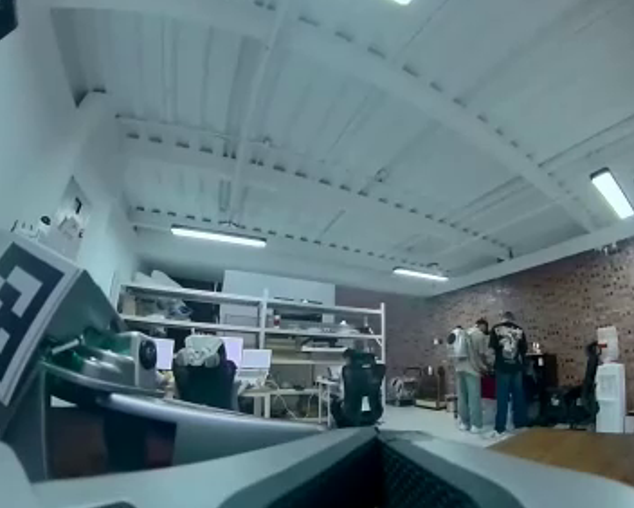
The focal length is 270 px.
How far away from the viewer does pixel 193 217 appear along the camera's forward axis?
382.7cm

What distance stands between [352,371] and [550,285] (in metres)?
3.135

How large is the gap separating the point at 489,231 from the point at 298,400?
367.6 centimetres

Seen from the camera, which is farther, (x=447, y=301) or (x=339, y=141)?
(x=447, y=301)

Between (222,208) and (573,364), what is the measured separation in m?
5.099

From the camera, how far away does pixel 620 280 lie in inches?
79.95

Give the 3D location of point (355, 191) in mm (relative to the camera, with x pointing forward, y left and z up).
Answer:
(2994, -414, 696)

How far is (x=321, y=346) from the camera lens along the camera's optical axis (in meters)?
3.913

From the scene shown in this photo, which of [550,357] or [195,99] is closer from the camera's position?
[195,99]

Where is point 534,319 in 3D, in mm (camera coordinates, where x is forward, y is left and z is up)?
(3103, -3179, -906)

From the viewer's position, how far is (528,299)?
3.289 m

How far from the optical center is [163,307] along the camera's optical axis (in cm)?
401.0

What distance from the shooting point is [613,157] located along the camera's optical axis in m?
1.614

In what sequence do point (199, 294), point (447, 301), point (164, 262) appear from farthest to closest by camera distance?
point (447, 301), point (164, 262), point (199, 294)

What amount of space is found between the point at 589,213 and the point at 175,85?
461.5cm

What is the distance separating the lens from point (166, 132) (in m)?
2.340

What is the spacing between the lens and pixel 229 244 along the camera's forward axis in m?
4.352

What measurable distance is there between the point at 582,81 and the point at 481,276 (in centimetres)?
365.2

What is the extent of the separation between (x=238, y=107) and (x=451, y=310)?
4817 millimetres

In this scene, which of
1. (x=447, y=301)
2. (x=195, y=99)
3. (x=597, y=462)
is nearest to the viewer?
(x=597, y=462)

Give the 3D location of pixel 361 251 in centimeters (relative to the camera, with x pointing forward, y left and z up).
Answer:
(459.8, -74.3, 5.4)

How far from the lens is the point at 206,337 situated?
1.971 m

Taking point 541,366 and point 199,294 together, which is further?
point 199,294
